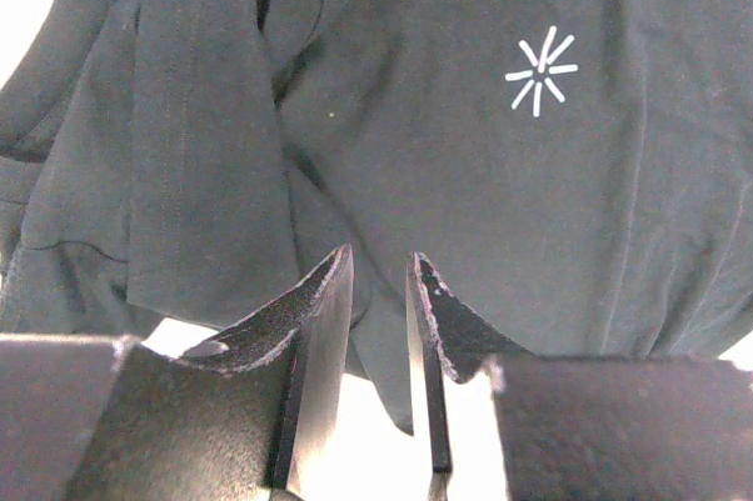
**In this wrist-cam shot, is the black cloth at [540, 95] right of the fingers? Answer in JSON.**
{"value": true}

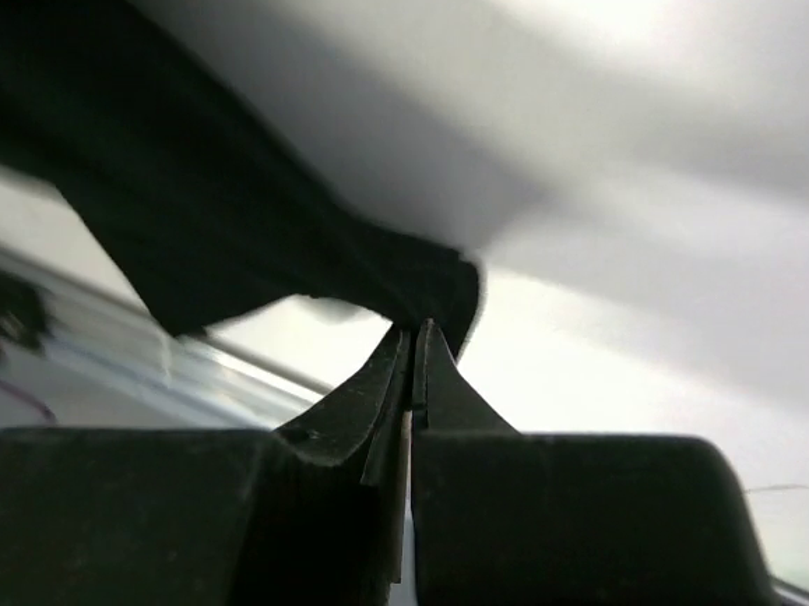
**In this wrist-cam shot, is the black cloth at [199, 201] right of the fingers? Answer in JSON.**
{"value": false}

